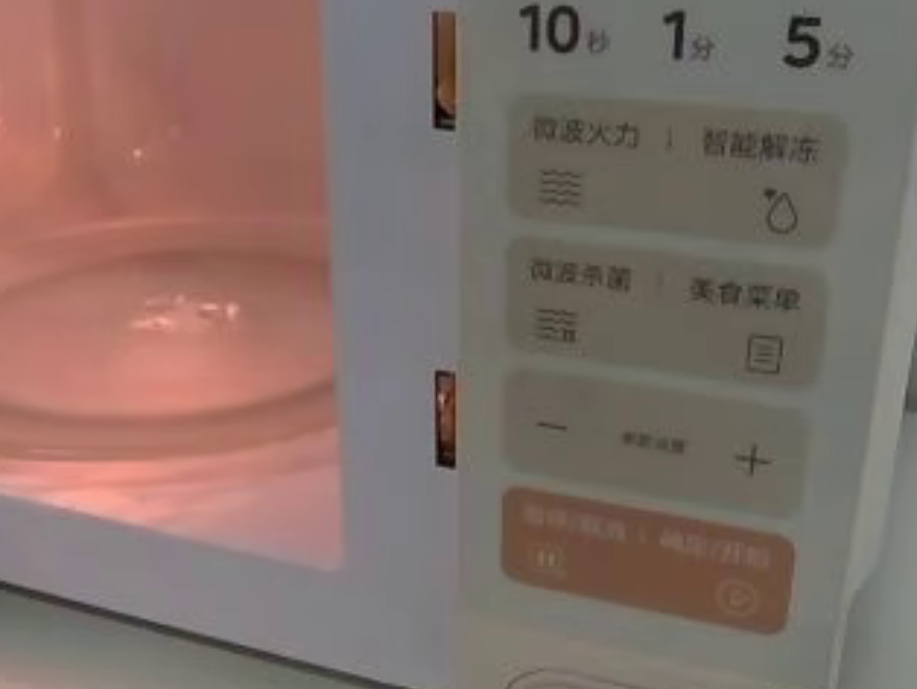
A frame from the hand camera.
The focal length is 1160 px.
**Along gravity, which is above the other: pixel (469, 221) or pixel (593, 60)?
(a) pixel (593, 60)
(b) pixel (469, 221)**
a

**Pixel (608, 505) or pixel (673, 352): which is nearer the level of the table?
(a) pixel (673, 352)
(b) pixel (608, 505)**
b

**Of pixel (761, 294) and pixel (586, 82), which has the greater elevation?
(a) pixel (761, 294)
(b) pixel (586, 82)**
b

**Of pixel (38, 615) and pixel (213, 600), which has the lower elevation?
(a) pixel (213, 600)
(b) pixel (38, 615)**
b

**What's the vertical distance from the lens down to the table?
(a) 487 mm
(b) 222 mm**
b

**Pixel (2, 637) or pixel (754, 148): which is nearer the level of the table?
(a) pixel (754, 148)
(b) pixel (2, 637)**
b

